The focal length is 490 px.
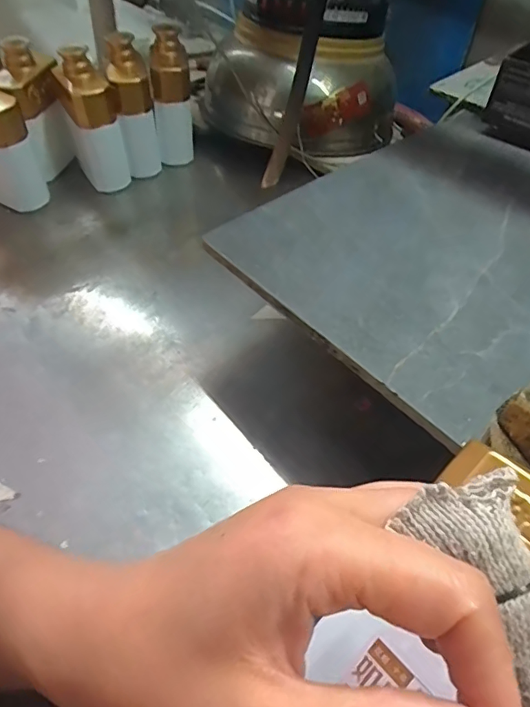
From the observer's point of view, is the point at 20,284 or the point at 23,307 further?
the point at 20,284

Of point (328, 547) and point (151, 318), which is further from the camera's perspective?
point (151, 318)

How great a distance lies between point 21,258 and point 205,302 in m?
0.242

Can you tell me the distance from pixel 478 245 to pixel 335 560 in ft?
1.278

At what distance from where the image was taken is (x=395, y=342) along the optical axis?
359 millimetres

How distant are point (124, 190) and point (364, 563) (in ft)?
2.138

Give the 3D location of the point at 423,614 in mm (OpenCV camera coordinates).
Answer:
(37, 60, 114)

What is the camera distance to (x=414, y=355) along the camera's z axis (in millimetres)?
352

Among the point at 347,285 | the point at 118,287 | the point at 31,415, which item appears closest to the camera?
the point at 347,285

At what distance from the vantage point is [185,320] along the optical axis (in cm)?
53.2

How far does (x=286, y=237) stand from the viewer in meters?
0.427

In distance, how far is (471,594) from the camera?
11.3cm

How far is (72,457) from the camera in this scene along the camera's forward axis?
0.434 metres

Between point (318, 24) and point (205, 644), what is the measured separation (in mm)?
562

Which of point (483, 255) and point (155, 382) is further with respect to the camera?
point (155, 382)

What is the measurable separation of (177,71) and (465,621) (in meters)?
0.673

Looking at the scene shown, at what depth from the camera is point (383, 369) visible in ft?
1.122

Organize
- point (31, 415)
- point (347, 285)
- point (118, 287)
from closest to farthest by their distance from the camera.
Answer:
1. point (347, 285)
2. point (31, 415)
3. point (118, 287)

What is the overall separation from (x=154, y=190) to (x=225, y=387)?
13.81 inches

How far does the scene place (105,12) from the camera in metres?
0.657

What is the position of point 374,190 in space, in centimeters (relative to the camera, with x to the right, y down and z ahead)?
(10.8, -16.0, 48.4)

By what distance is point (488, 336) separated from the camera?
1.201 feet

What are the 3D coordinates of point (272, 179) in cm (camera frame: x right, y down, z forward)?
(0.9, -21.4, 60.7)
